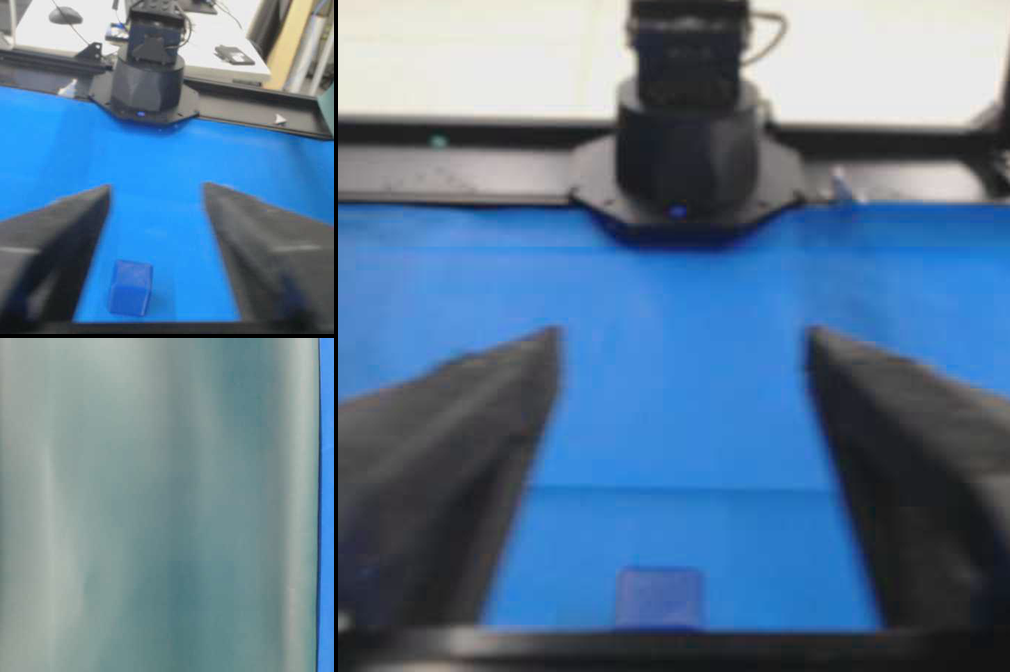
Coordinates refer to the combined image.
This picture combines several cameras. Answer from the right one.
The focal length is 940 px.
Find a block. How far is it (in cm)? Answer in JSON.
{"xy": [658, 597], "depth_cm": 40.4}
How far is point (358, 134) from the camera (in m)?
0.905
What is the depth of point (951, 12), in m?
3.086
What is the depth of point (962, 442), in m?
0.102
